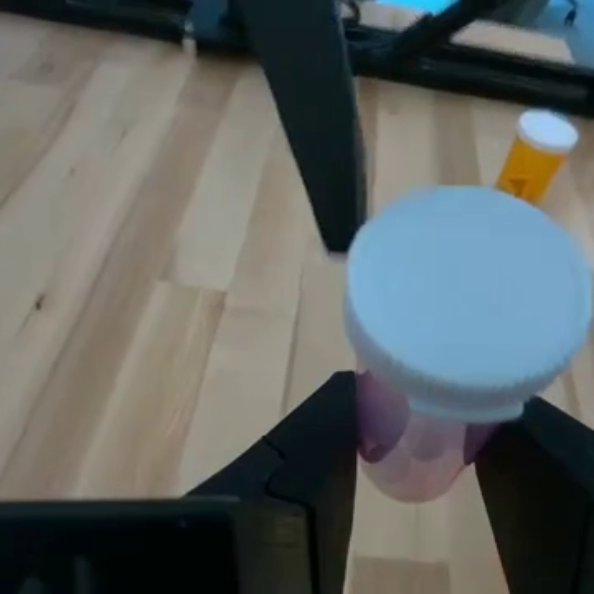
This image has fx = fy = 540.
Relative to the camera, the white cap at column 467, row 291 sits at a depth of 5.6 centimeters.
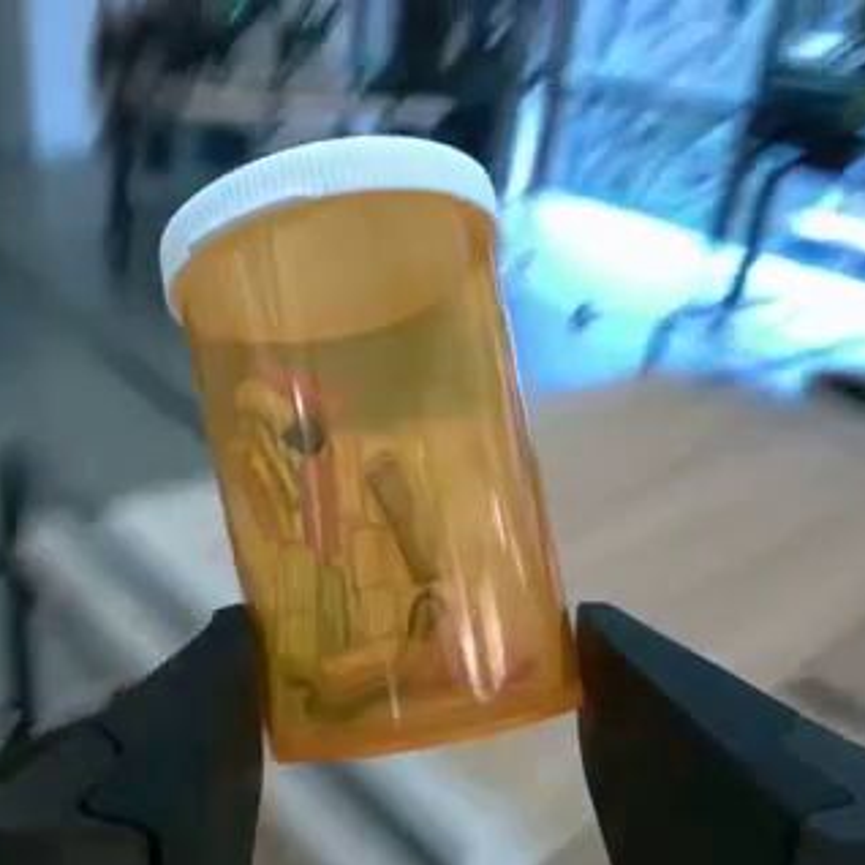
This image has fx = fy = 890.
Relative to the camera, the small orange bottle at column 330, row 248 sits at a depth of 9.9 centimeters.
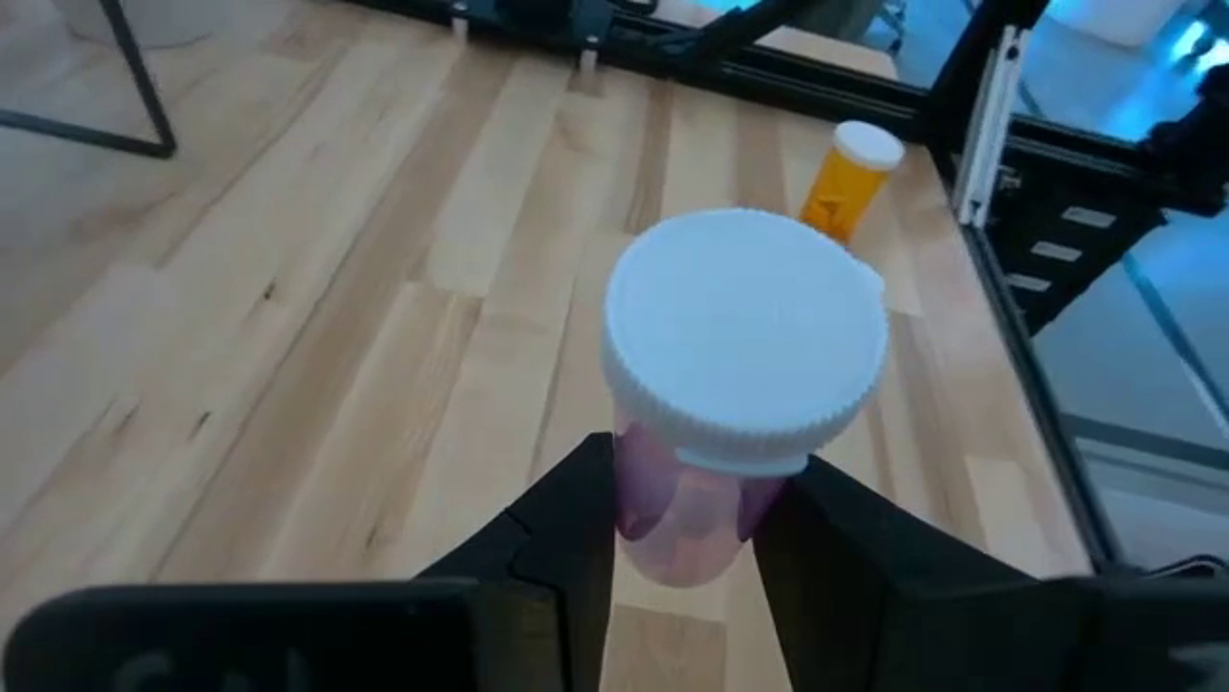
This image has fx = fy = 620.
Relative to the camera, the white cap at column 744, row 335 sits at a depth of 5.6 centimeters.
